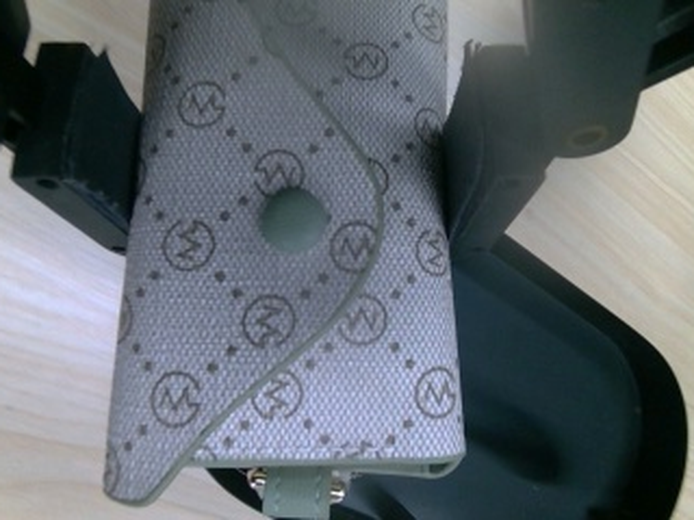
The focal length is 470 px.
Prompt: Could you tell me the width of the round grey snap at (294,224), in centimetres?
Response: Roughly 1.0cm

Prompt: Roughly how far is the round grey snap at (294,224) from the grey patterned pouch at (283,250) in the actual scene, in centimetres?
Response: Roughly 0.4cm

